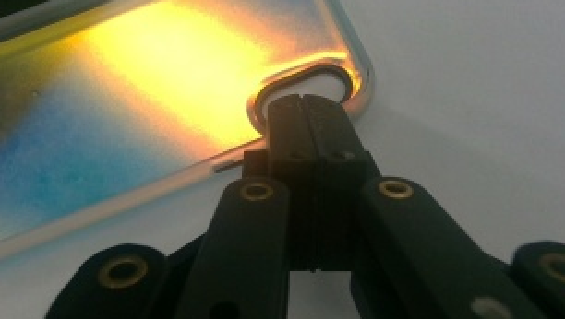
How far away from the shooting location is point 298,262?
0.082 m

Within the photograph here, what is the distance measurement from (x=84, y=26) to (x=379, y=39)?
10.4 centimetres

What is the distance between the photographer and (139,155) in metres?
0.125

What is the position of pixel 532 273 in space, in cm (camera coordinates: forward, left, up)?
(5.9, -3.6, -1.6)

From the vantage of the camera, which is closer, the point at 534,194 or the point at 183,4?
the point at 534,194

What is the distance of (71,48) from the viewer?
13.9cm

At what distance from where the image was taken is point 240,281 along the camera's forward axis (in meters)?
0.054

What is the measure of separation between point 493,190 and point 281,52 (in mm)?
72

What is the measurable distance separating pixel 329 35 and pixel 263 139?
4.2 cm

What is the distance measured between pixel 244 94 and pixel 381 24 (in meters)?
0.048

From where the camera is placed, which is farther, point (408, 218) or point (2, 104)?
point (2, 104)

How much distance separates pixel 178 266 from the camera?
0.063 metres

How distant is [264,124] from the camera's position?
120 mm

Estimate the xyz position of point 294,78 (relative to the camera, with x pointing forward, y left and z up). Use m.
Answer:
(0.123, -0.004, 0.025)

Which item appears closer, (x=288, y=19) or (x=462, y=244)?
(x=462, y=244)

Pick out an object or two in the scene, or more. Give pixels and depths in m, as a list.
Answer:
- glowing case (113, 91): 0.133 m

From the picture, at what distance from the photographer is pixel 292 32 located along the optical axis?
128mm

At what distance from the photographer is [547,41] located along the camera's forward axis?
11.2cm
